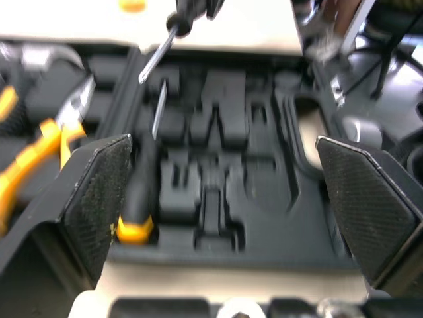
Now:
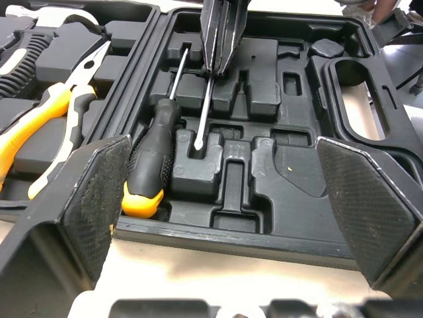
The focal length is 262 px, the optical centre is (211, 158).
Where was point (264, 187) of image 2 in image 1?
[238, 210]
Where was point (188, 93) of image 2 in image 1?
[168, 126]
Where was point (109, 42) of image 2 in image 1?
[92, 79]
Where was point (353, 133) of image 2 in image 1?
[308, 160]
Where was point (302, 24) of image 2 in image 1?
[265, 59]
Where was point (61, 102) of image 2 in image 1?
[52, 138]
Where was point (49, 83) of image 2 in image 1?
[40, 120]
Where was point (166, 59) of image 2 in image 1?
[146, 94]
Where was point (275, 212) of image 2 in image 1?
[247, 232]
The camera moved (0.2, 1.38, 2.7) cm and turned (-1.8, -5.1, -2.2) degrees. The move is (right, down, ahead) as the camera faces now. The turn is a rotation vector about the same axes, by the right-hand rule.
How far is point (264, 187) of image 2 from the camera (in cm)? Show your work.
Match in image 1: (238, 210)
Lens distortion: small
Corrected for the turn = (238, 210) rotated by (1.8, 5.1, 2.2) degrees = (260, 204)
Parallax in y = 204 − 187 = 17 px
Pixels from centre = 204 − 158 = 46 px
Depth = (focal length × move down − pixels from centre × move ahead) / parallax = (262 × 1.38 − 46 × 2.7) / 17 = (361.56 − 124.2) / 17 = 237.36 / 17 = 14.0 cm
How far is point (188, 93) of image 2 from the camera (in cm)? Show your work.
Match in image 1: (168, 126)
Lens distortion: small
Corrected for the turn = (168, 126) rotated by (1.8, 5.1, 2.2) degrees = (193, 117)
Parallax in y = 117 − 93 = 24 px
Pixels from centre = 117 − 158 = -41 px
Depth = (focal length × move down − pixels from centre × move ahead) / parallax = (262 × 1.38 − (-41) × 2.7) / 24 = (361.56 − (-110.7)) / 24 = 472.26 / 24 = 19.7 cm
